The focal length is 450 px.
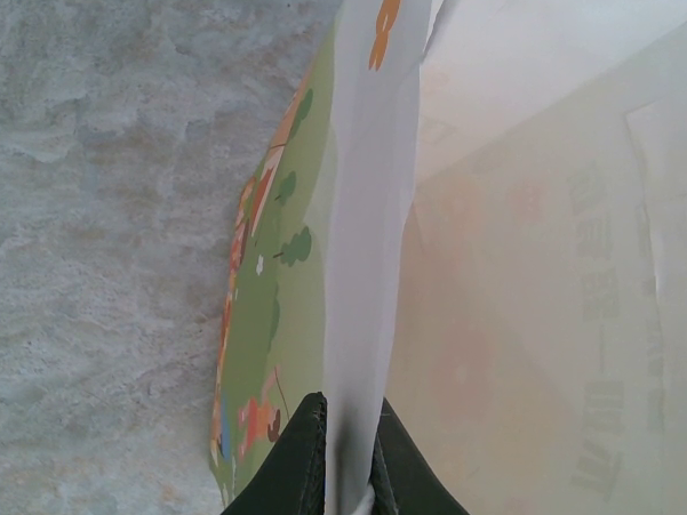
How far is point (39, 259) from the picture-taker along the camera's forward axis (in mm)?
283

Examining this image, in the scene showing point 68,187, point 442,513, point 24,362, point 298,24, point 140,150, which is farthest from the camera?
point 298,24

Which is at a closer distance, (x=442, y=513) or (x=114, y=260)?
(x=442, y=513)

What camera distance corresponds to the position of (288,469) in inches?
2.46

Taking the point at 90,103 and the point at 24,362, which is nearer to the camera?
the point at 24,362

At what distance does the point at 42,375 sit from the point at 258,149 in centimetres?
21.2

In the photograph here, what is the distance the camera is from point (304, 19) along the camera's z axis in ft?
1.25

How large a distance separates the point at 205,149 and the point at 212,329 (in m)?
0.13

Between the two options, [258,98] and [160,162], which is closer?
[160,162]

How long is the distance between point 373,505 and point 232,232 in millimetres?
277

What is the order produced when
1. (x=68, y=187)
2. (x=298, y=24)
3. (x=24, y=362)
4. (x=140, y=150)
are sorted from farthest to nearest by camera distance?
1. (x=298, y=24)
2. (x=140, y=150)
3. (x=68, y=187)
4. (x=24, y=362)

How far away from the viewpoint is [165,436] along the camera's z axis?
0.950ft

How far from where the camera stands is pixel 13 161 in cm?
28.8

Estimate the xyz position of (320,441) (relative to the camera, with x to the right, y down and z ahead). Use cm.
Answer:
(-0.4, 3.1, 7.5)

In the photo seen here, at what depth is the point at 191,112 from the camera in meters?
0.33

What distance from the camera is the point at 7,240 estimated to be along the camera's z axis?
27.9 centimetres

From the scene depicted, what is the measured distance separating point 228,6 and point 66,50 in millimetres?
126

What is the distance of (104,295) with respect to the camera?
29.2 cm

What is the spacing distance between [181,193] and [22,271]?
0.365ft

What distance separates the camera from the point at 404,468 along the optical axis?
0.205ft

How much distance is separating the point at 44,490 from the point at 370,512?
284 mm

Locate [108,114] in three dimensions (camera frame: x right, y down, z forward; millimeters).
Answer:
(-167, -101, 314)

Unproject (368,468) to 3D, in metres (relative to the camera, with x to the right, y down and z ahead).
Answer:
(0.004, 0.035, 0.074)
